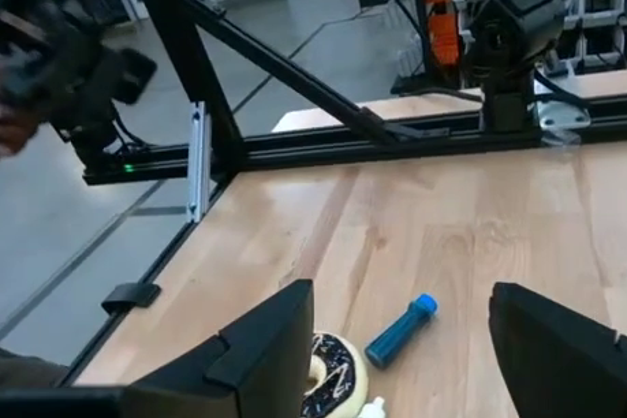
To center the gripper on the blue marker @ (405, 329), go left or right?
right
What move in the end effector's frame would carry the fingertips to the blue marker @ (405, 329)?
23 mm to the right, 128 mm down, 172 mm forward
